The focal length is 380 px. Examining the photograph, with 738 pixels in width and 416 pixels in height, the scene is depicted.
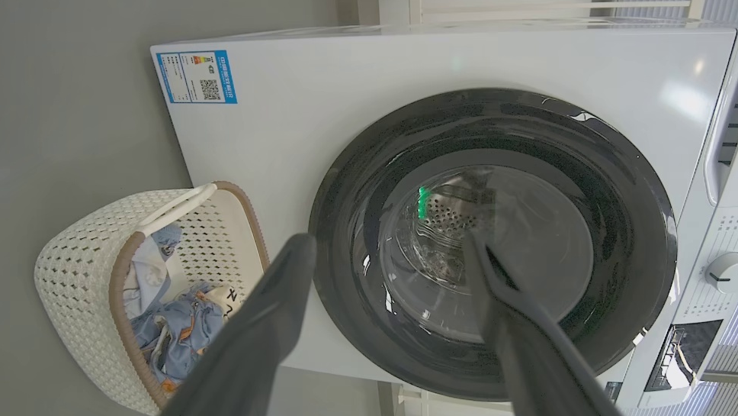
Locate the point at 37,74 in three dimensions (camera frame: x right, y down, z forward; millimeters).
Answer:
(-330, -133, 378)

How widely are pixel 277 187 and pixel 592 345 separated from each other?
0.473 meters

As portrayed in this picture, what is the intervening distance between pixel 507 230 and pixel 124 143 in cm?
50.5

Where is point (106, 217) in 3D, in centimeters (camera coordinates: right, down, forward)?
(-27.9, 1.0, 42.0)

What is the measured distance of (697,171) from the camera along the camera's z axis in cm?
36.4

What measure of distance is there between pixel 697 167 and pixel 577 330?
0.845 ft

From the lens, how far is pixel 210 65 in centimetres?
46.3

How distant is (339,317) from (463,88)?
364mm

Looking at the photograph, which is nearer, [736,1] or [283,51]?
[283,51]

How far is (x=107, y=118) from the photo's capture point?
1.496 ft

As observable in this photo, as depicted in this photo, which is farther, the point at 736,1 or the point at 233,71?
the point at 736,1

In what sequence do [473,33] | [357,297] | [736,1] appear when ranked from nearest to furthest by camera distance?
[473,33] → [357,297] → [736,1]

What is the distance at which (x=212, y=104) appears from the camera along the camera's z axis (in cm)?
49.2

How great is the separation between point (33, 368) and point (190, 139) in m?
0.300

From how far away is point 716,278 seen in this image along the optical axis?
0.424 metres

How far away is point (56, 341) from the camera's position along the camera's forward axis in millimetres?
427

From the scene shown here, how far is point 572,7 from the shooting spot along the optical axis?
3.167 ft

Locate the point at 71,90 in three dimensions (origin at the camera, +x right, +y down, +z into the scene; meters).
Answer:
(-0.321, -0.127, 0.412)

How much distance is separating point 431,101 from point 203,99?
0.976 feet

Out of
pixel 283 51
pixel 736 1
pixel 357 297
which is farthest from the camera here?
pixel 736 1

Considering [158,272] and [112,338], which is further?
[158,272]

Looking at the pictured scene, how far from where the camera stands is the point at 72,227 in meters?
0.425

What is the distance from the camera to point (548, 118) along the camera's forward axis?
36.0 centimetres
